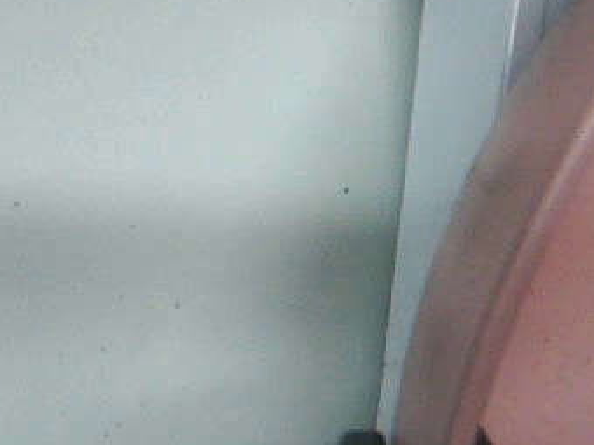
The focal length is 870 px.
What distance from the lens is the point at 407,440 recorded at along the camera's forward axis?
0.328 ft

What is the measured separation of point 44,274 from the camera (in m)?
0.178

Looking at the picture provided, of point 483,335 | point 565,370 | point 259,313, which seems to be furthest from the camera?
point 259,313

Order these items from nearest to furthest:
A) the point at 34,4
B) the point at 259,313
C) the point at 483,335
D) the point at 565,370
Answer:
1. the point at 483,335
2. the point at 565,370
3. the point at 34,4
4. the point at 259,313

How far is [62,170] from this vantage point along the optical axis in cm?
17.6

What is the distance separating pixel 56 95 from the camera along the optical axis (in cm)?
17.4

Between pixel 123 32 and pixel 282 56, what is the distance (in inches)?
1.33

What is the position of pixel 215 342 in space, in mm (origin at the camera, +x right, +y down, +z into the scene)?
(-18, 27, 195)

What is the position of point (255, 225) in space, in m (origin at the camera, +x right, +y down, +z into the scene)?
(-0.009, 0.001, 0.195)

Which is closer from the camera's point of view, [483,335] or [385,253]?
[483,335]

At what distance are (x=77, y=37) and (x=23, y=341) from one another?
0.060 m

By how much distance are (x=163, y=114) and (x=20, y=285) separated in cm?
4.4

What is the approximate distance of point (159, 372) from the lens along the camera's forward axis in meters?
0.191

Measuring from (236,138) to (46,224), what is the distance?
0.042 m

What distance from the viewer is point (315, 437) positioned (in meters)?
0.208

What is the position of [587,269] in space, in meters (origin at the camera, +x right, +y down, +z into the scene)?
(0.042, 0.007, 0.121)

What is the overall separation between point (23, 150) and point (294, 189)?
0.057 m

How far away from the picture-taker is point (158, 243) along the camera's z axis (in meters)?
0.187

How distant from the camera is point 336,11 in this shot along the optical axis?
0.645 ft

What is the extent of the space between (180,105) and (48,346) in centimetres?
5.5

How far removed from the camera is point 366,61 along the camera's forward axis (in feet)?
0.661

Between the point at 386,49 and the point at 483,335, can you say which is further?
the point at 386,49
